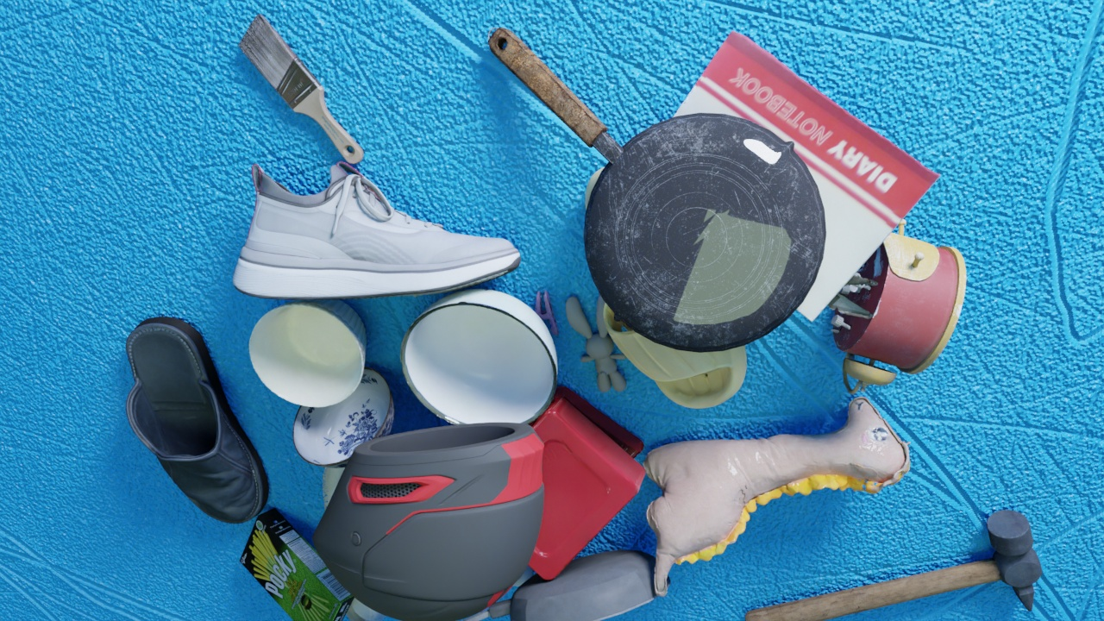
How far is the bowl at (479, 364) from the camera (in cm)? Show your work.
Opposite edges: (401, 356), (557, 356)
True span ≈ 15.4 cm
Span in pixels = 557 − 401 = 156 px
Focal length ≈ 790 px
Depth = focal length × true span ÷ span in pixels = 790 × 15.4 ÷ 156 = 78.0 cm
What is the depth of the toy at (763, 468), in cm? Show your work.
Opposite edges: (654, 568), (907, 444)
True span ≈ 28.5 cm
Span in pixels = √((907 − 654)² + (568 − 444)²) = 282 px
Depth = focal length × true span ÷ span in pixels = 790 × 28.5 ÷ 282 = 79.8 cm
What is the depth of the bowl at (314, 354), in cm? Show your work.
Opposite edges: (249, 354), (365, 354)
True span ≈ 11.9 cm
Span in pixels = 365 − 249 = 116 px
Depth = focal length × true span ÷ span in pixels = 790 × 11.9 ÷ 116 = 81.0 cm
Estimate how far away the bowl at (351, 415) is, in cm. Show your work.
Opposite edges: (295, 448), (391, 393)
True span ≈ 11.6 cm
Span in pixels = √((391 − 295)² + (448 − 393)²) = 111 px
Depth = focal length × true span ÷ span in pixels = 790 × 11.6 ÷ 111 = 82.6 cm
